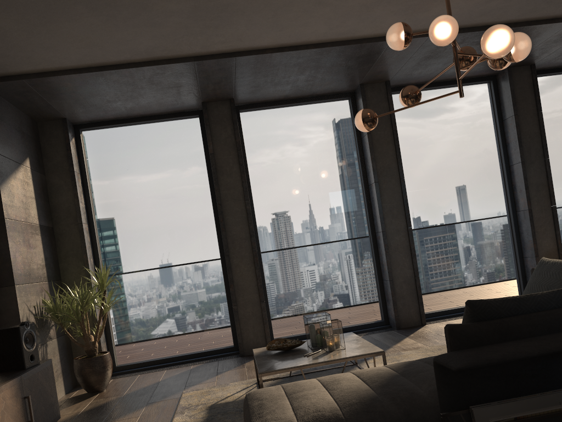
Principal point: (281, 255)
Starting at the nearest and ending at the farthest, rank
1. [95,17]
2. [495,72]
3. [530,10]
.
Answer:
1. [95,17]
2. [530,10]
3. [495,72]

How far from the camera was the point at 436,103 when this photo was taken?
20.6ft

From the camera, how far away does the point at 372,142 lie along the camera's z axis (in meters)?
5.87

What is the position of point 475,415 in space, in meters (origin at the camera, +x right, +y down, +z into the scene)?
(0.81, 0.67, 2.03)

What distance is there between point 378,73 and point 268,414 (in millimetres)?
4461

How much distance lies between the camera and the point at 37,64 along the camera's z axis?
164 inches

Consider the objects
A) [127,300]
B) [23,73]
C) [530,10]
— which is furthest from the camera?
[127,300]

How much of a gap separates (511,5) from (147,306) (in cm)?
493

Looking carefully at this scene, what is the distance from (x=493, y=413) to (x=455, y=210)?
4.63 metres

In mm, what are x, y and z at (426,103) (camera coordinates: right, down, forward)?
(1882, -1960, 6260)

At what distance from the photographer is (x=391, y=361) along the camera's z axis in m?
4.36

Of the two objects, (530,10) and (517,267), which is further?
(517,267)

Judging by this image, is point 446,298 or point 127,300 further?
point 446,298

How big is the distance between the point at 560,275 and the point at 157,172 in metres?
4.40

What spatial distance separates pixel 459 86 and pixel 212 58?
2.26 meters

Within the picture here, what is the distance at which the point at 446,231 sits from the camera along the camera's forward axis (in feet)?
20.6

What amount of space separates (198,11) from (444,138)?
378 cm

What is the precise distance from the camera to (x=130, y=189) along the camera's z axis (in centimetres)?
585

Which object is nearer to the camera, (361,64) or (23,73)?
(23,73)

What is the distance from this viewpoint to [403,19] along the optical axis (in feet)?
14.4

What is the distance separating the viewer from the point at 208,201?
19.5ft

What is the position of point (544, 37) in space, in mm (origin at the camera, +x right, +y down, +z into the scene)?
(2839, -2353, 5229)

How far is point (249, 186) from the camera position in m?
5.96
